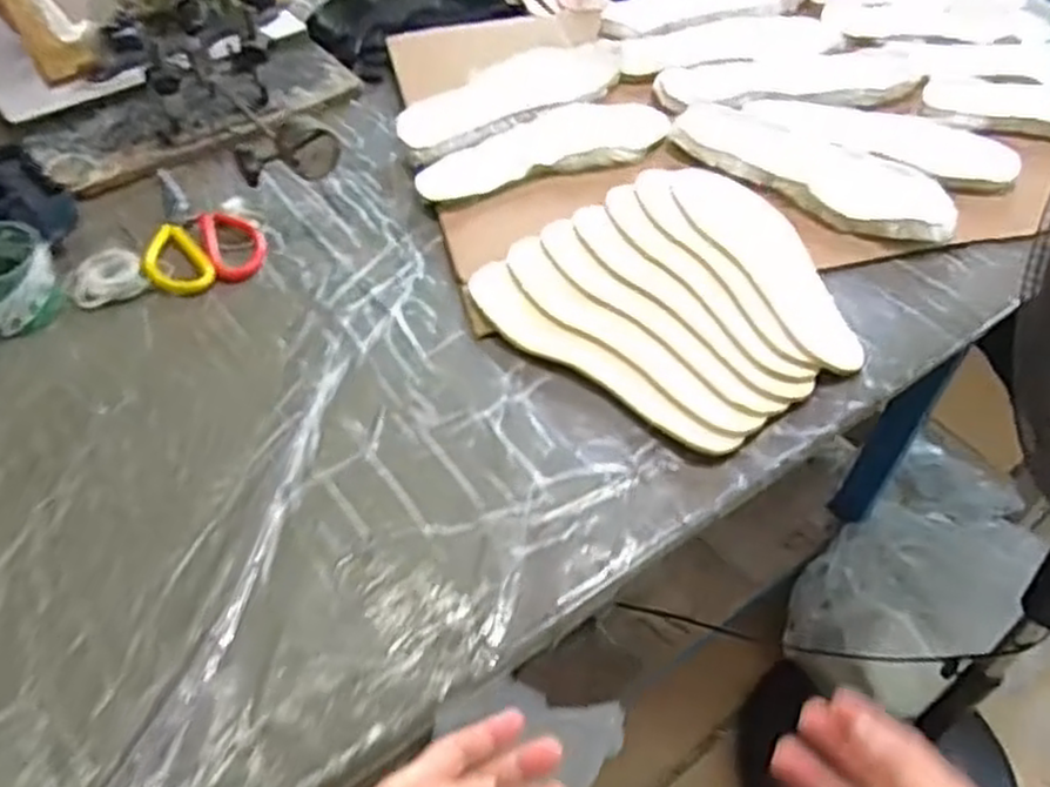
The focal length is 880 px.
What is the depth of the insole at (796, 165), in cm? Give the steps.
Edge pixels: (670, 129), (956, 226)
True size ≈ 30.7 cm
Size in the image = √((956 − 670)² + (226 − 129)²) = 302 px
Distance = focal length × true size / size in the image = 880 × 30.7 / 302 = 89.5 cm
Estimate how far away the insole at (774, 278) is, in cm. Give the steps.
Edge pixels: (688, 168), (863, 364)
True size ≈ 24.2 cm
Size in the image = √((863 − 688)² + (364 − 168)²) = 263 px
Distance = focal length × true size / size in the image = 880 × 24.2 / 263 = 81.0 cm
